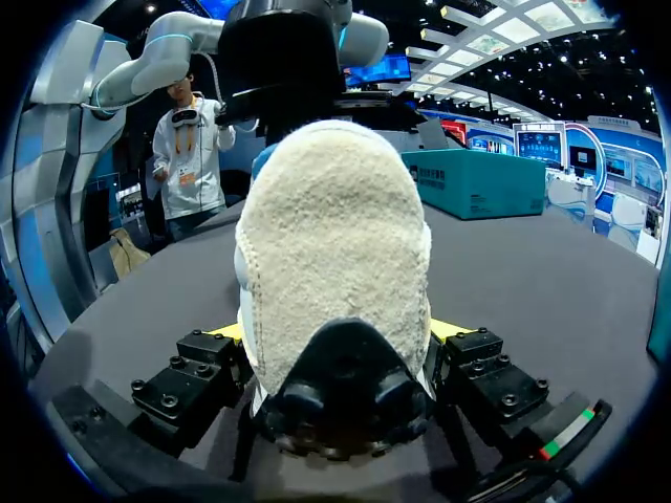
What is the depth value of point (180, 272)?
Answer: about 25.2 cm
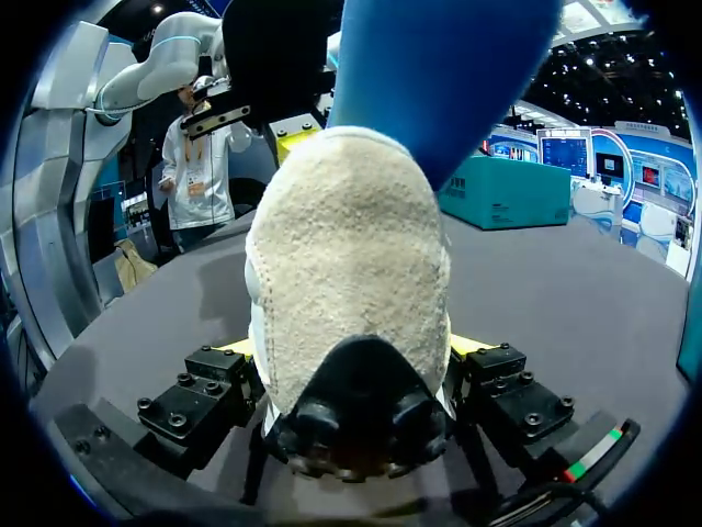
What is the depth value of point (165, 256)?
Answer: about 238.4 cm
